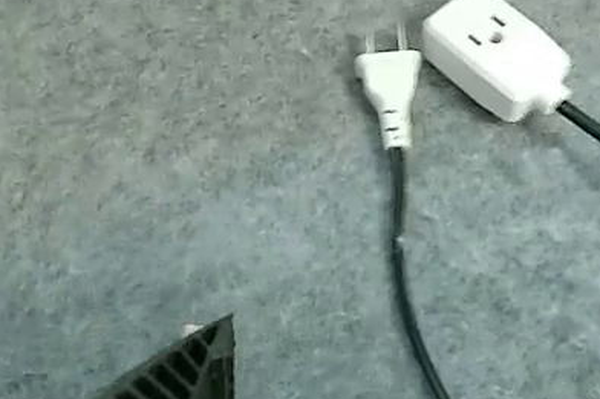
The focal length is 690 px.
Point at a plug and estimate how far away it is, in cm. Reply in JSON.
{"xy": [388, 74], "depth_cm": 26.2}
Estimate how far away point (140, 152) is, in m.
0.278
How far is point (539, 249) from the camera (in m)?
0.244
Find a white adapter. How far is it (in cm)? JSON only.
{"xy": [484, 45], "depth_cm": 25.1}
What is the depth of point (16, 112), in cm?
29.2
